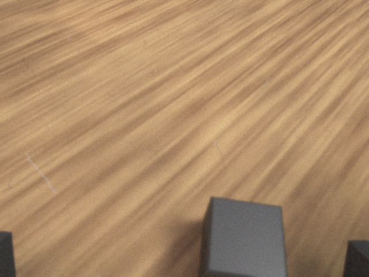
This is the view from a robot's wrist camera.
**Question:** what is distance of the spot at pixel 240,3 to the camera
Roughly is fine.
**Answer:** roughly 20 cm

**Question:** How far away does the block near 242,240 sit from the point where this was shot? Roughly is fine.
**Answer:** roughly 8 cm

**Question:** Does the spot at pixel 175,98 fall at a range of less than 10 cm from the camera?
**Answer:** no

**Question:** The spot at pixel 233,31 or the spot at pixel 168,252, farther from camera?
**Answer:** the spot at pixel 233,31

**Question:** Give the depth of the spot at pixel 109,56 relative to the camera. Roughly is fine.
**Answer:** roughly 16 cm

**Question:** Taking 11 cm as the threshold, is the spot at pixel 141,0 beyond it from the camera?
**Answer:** yes

